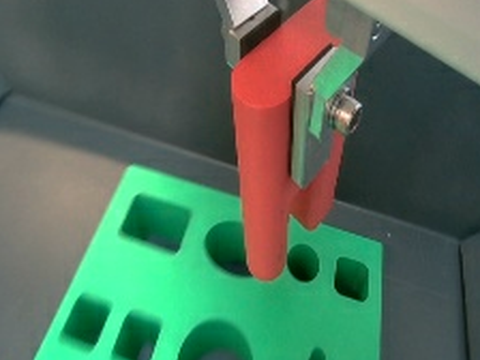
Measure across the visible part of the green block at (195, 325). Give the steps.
True size ≈ 23.7 cm
Edges: (52, 325), (380, 325)
Size in pixels = 380 - 52 = 328 px
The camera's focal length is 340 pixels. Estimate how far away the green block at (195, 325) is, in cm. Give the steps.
Distance = focal length * true size / size in pixels = 340 * 23.7 / 328 = 24.6 cm
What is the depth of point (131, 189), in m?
0.291
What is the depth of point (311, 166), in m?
0.129
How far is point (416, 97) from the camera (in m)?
0.292
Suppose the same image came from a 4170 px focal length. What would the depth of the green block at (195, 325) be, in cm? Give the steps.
Distance = focal length * true size / size in pixels = 4170 * 23.7 / 328 = 301.3 cm
